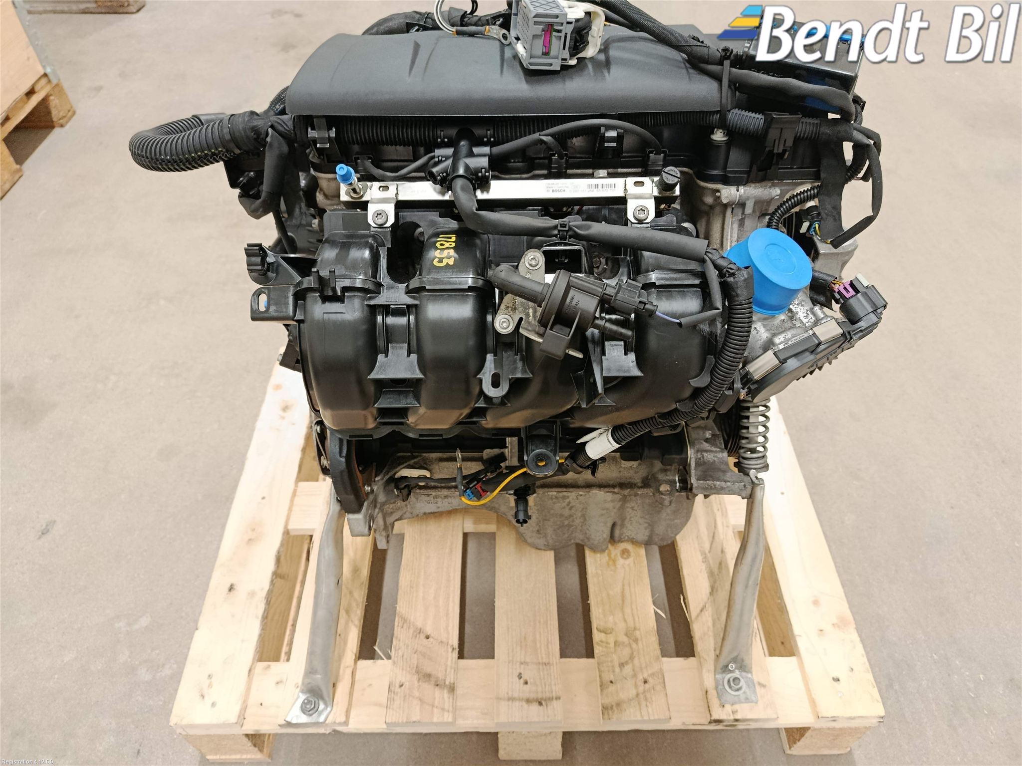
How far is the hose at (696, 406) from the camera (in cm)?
58.3
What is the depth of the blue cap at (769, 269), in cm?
59.9
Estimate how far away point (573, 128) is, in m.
0.54
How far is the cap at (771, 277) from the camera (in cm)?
59.9
